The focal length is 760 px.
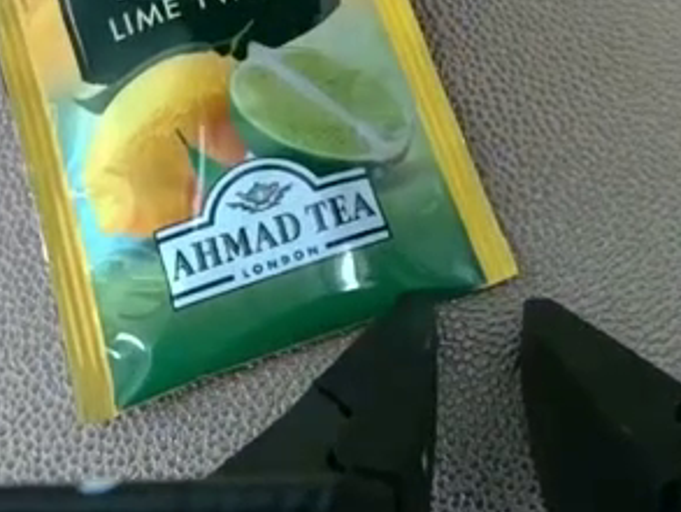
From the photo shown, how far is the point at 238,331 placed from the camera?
10.7 centimetres

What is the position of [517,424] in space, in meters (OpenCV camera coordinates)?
(0.024, 0.023, 0.104)

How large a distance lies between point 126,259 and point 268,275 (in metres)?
0.021

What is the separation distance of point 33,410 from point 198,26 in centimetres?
6.1

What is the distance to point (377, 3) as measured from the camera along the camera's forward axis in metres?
0.118

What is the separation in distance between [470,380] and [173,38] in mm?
69

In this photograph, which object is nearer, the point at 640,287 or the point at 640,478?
the point at 640,478

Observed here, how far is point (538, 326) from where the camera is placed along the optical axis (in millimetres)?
95

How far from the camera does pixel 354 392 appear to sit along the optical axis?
0.252 feet

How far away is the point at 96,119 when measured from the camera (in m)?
0.116

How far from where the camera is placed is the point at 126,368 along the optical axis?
10.8cm

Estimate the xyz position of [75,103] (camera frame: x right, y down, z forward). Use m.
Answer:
(-0.040, -0.023, 0.118)

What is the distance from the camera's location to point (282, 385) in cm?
10.8

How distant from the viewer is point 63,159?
4.57 inches

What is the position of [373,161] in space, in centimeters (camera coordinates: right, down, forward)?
(0.5, -1.4, 11.2)

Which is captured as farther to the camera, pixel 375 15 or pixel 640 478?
pixel 375 15

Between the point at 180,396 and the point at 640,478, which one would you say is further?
the point at 180,396

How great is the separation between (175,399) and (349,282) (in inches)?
1.14

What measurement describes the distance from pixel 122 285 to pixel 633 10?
8.9 cm

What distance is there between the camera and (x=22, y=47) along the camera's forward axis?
0.121 meters
